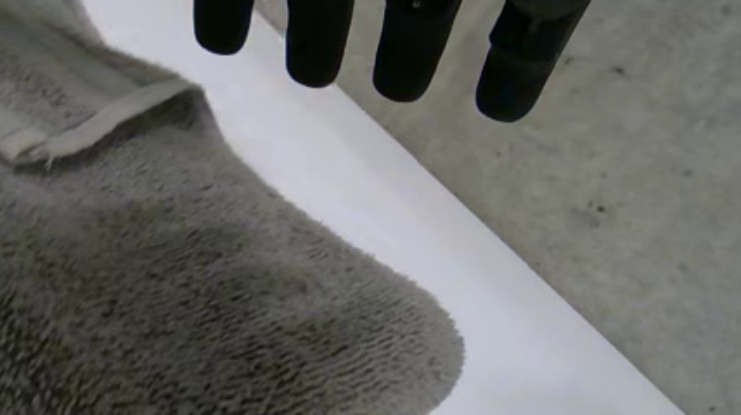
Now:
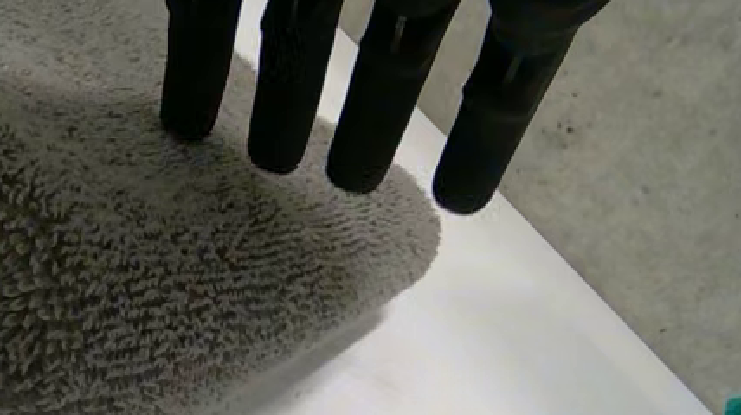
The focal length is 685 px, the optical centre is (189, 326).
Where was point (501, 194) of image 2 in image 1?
[533, 271]
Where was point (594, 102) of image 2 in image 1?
[624, 182]
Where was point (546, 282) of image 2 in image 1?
[583, 366]
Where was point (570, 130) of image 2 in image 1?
[601, 209]
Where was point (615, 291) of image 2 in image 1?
[658, 368]
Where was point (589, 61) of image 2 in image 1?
[616, 143]
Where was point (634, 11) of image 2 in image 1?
[658, 95]
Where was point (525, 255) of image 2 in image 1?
[561, 337]
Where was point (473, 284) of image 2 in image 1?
[506, 379]
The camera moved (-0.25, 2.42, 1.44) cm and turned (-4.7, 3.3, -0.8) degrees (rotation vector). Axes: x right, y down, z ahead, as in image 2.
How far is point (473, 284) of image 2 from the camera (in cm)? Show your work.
Same point in image 1: (506, 379)
Lens distortion: small
With the camera's turn undone = (506, 379) rotated by (4.7, -3.3, 0.8) degrees = (458, 326)
Shift in y = 326 - 284 = 42 px
Pixels from centre = 326 - 326 = 0 px
Depth = (focal length * move down - pixels from centre * move ahead) / shift = (685 * 2.42 - 0 * 1.44) / 42 = (1657.7 - 0) / 42 = 1657.7 / 42 = 39.5 cm
